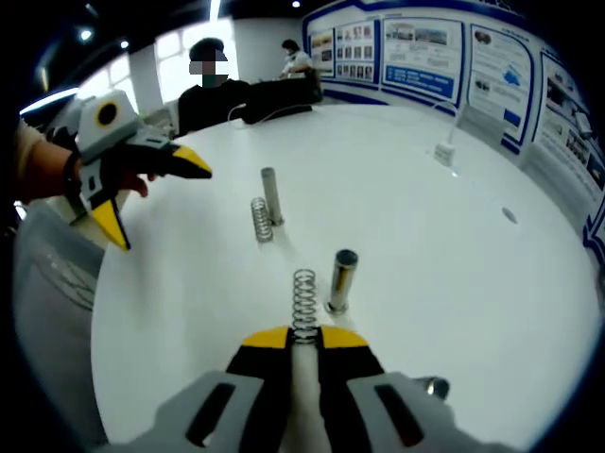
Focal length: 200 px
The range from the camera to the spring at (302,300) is 133 millimeters.
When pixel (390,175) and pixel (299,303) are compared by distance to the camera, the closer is pixel (299,303).
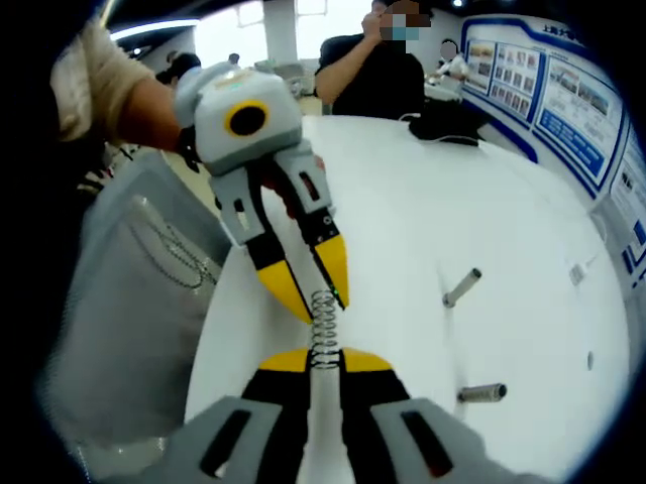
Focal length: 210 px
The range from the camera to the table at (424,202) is 286 millimeters.
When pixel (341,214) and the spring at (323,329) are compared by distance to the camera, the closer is the spring at (323,329).
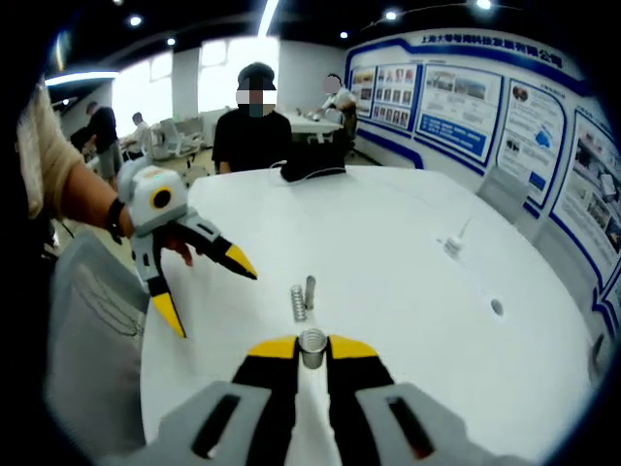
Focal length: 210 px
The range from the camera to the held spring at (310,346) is 116 millimeters.
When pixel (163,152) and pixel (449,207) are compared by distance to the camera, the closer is pixel (449,207).
